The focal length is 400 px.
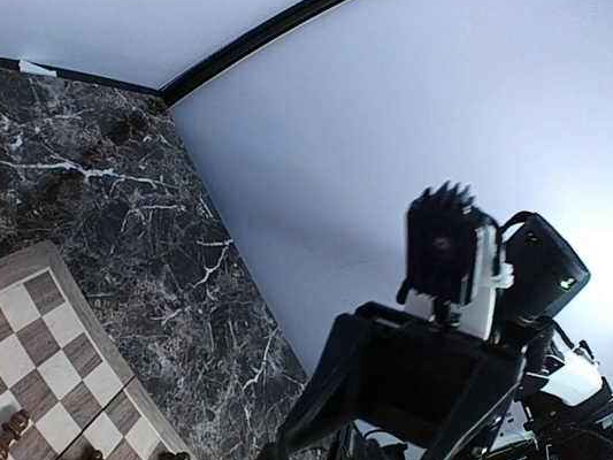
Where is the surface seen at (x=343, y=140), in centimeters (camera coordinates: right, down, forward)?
(6.6, -16.0, 69.5)

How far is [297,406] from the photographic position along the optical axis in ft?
0.532

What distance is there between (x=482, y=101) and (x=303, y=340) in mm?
569

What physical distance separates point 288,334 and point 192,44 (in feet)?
1.878

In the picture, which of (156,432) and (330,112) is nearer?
(156,432)

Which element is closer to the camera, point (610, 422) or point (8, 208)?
point (8, 208)

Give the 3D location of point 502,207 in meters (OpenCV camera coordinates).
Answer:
(0.351, -0.043, 0.651)

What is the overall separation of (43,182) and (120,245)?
11.6 centimetres

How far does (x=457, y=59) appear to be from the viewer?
2.062ft

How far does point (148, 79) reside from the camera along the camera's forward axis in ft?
2.113

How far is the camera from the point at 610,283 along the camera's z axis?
0.619 meters

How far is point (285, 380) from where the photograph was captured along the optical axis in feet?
2.034

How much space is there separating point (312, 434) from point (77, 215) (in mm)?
335

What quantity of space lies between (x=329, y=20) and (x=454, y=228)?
63.7 centimetres

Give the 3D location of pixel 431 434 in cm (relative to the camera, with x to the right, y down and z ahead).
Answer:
(6.8, 11.1, 18.8)

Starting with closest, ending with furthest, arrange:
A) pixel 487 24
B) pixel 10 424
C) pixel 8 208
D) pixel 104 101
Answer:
1. pixel 10 424
2. pixel 8 208
3. pixel 104 101
4. pixel 487 24

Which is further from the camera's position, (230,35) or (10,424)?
(230,35)

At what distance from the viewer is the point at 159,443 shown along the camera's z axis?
0.979 ft

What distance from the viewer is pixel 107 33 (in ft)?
1.462

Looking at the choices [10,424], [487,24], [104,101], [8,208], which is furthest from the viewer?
[487,24]

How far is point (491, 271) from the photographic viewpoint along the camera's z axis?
0.578 ft

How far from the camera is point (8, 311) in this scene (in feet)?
0.747

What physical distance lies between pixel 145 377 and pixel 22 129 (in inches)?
11.43
